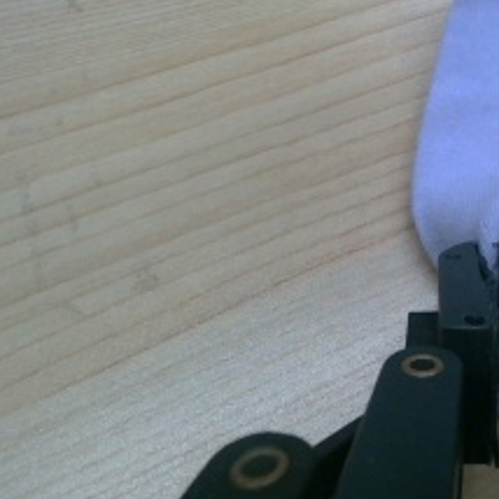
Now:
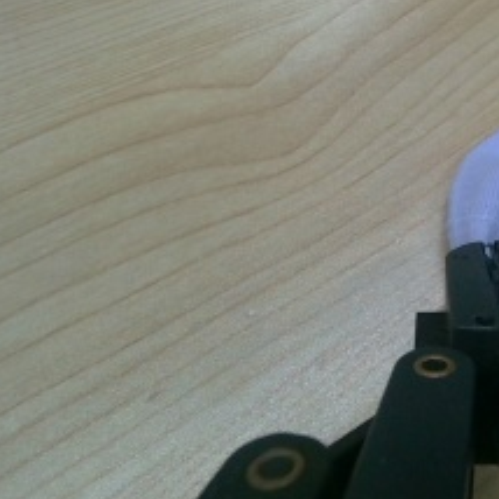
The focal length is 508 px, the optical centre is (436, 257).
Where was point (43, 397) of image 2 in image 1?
out of view
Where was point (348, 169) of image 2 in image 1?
out of view
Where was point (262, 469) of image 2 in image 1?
on the gripper
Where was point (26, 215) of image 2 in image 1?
out of view
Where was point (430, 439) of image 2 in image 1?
on the gripper
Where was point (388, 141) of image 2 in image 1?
out of view
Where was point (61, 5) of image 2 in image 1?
out of view
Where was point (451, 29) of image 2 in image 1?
out of view
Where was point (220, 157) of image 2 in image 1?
out of view
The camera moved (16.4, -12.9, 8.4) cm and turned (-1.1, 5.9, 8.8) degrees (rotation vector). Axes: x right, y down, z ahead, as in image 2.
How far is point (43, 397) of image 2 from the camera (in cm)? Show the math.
Same point in image 1: out of view, so can't triangulate
Estimated depth ≈ 9.7 cm
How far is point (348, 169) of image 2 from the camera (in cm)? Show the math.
Same point in image 1: out of view, so can't triangulate
Estimated depth ≈ 12.6 cm
